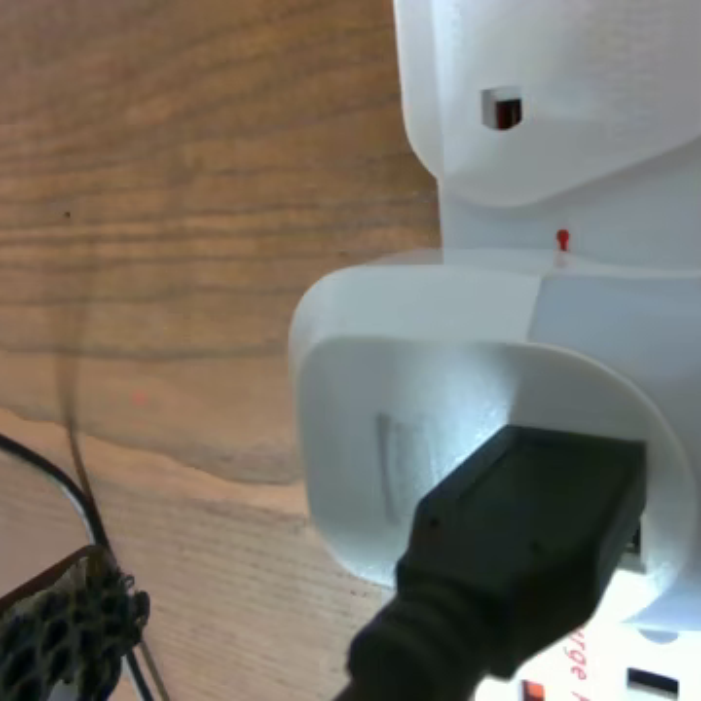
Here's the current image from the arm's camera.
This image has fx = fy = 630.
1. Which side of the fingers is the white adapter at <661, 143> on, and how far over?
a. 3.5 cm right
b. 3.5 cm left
a
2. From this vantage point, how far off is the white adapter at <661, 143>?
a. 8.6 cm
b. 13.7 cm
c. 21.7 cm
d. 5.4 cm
a
